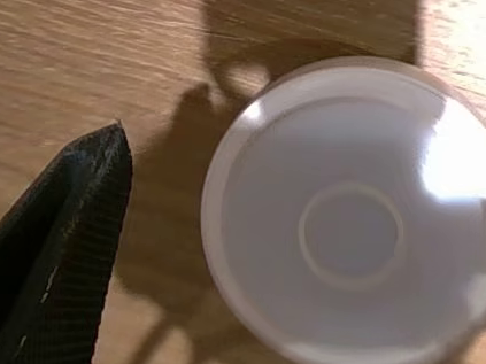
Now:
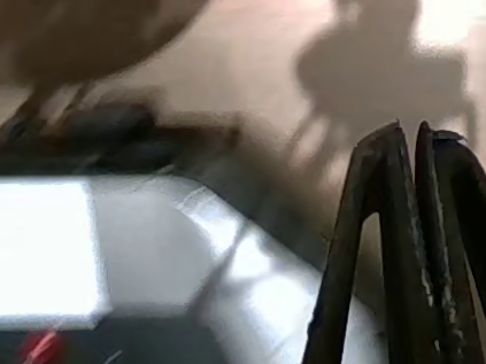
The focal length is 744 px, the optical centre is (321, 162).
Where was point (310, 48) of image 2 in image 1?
out of view
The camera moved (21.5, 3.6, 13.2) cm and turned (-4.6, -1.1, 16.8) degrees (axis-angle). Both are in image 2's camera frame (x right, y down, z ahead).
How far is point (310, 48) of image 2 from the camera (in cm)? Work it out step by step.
In image 1: out of view, so can't triangulate
Depth ≈ 66.7 cm
